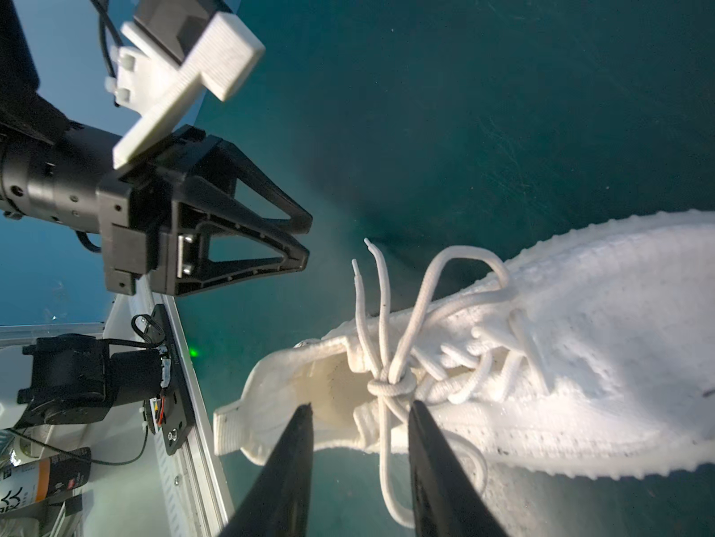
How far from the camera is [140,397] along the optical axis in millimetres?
407

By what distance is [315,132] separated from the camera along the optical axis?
0.931 ft

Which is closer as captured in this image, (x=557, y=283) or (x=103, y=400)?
(x=557, y=283)

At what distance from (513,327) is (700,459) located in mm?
74

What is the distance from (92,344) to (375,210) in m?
0.395

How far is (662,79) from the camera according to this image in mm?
132

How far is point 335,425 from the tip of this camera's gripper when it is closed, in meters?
0.059

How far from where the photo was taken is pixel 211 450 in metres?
0.359

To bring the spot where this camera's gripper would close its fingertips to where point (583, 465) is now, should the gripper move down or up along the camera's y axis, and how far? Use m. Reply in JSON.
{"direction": "down", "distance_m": 0.030}

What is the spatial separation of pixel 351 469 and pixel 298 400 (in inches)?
3.99

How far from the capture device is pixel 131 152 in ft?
0.466

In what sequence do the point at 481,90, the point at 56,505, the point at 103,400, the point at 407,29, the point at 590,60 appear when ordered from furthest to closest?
1. the point at 56,505
2. the point at 103,400
3. the point at 407,29
4. the point at 481,90
5. the point at 590,60

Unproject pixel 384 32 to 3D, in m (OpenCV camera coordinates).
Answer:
(0.022, -0.182, 0.236)

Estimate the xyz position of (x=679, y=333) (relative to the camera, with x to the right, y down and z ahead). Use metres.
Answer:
(0.114, 0.021, 0.109)

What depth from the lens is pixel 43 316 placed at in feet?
2.059

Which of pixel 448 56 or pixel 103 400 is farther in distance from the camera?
pixel 103 400

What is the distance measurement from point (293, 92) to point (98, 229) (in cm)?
23.2

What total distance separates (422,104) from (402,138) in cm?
2.5

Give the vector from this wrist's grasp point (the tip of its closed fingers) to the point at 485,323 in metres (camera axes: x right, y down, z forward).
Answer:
(0.055, -0.023, 0.031)

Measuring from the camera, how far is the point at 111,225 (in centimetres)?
14.0

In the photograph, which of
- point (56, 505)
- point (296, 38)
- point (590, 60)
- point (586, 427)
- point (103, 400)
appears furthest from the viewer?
point (56, 505)

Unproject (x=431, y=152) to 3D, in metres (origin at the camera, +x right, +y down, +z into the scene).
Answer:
(0.050, -0.075, 0.201)

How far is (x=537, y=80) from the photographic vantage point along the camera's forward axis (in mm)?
163

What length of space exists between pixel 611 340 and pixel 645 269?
2.9 centimetres

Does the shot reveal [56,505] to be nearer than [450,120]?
No

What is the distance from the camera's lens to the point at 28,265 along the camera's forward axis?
552mm

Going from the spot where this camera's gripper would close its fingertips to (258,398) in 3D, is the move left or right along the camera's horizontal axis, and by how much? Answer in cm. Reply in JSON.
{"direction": "left", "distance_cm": 4.7}
